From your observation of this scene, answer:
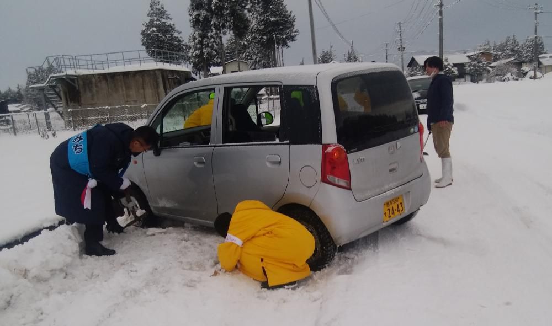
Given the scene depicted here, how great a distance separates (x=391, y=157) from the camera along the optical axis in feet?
11.5

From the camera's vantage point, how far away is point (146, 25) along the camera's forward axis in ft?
162

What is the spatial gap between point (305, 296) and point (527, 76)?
2852 inches

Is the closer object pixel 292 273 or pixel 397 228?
pixel 292 273

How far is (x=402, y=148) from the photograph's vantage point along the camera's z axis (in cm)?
364

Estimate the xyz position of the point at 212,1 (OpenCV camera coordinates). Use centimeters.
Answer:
(-639, -1615, 3872)

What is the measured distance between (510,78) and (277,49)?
1396 inches

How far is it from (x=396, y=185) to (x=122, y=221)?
3736 millimetres

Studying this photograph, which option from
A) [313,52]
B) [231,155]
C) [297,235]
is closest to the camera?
[297,235]

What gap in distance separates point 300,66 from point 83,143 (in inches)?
91.3

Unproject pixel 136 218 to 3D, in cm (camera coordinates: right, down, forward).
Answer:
(-168, 67, 466)

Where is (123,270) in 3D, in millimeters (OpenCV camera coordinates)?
(-1417, 999, 3588)

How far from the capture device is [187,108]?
5.38 m

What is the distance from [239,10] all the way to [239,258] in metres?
39.4

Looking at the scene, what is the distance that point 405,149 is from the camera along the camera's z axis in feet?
12.1

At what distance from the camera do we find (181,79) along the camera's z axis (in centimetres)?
3469

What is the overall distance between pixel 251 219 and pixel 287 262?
0.47 m

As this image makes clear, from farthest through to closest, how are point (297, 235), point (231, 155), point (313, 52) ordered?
point (313, 52)
point (231, 155)
point (297, 235)

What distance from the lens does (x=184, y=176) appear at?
14.2 ft

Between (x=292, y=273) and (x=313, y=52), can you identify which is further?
(x=313, y=52)

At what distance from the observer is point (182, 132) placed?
496 centimetres

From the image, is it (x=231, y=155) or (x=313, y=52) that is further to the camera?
(x=313, y=52)

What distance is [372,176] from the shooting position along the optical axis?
336cm
